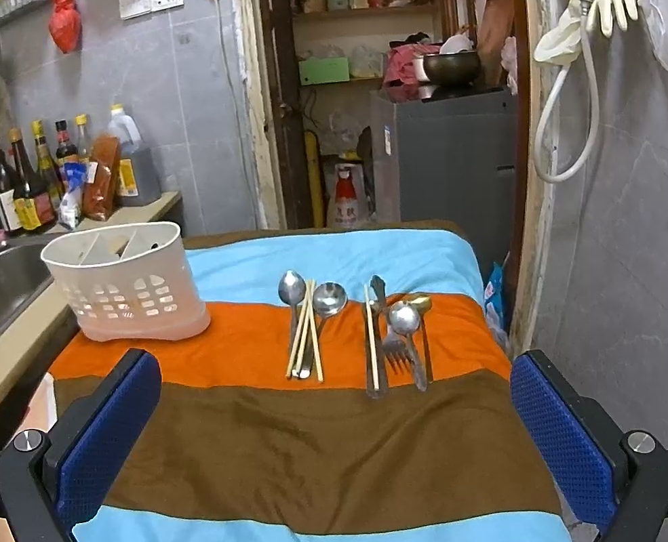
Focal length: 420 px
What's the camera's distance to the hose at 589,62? 26.9 inches.
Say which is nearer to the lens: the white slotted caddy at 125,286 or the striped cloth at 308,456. The striped cloth.
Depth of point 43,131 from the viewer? 35.1 inches.
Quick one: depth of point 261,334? 18.8 inches.
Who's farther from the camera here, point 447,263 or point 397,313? Point 447,263.
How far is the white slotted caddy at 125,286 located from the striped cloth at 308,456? 10.4 inches.
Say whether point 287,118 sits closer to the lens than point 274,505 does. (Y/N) N.
